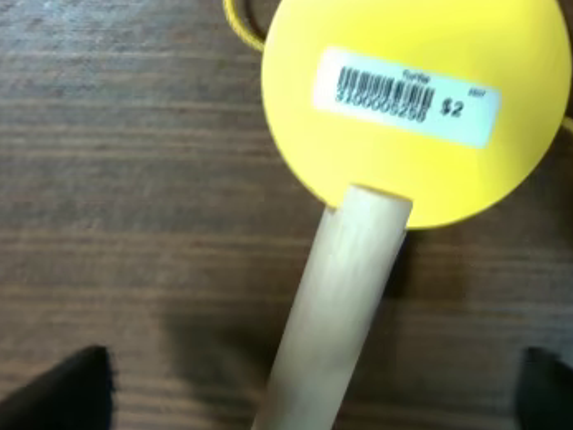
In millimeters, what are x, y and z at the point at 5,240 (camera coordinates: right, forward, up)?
(-57, 114, -5)

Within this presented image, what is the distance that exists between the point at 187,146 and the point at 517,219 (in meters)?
0.07

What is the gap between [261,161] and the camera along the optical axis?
103 mm

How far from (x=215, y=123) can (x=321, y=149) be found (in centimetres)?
2.3

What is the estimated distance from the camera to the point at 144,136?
10.3 cm

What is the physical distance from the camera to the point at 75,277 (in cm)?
11.5

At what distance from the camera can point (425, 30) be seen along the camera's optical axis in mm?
82

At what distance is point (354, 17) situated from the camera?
8.2cm

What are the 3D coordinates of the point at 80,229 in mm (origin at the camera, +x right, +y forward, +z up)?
(-42, 111, -3)

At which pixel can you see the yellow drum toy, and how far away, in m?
(416, 50), 0.083 m

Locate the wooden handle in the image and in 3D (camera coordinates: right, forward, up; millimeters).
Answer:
(326, 331), at (7, 98, -21)

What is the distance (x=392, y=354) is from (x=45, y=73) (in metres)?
0.09

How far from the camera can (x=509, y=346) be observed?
0.11 m

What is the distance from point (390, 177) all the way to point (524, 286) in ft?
0.13

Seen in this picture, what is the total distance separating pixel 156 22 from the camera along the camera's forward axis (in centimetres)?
9.5

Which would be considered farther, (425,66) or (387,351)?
(387,351)

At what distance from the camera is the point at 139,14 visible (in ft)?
0.31

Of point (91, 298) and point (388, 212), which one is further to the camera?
point (91, 298)

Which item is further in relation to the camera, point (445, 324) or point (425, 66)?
point (445, 324)
